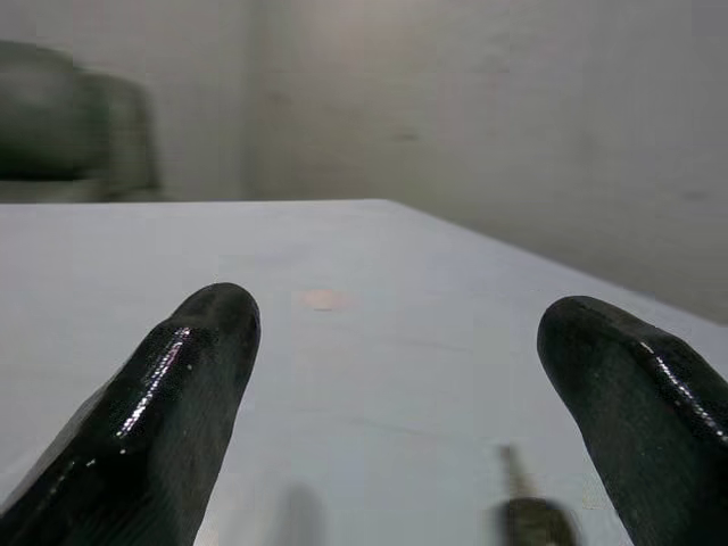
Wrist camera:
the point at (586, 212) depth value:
82 centimetres
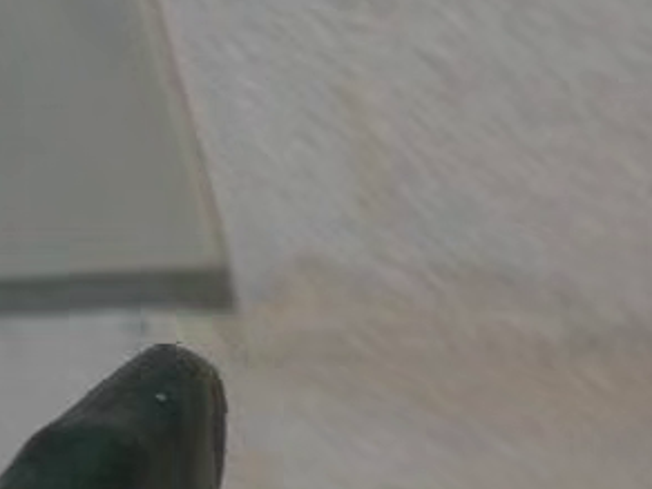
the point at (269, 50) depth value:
18 centimetres
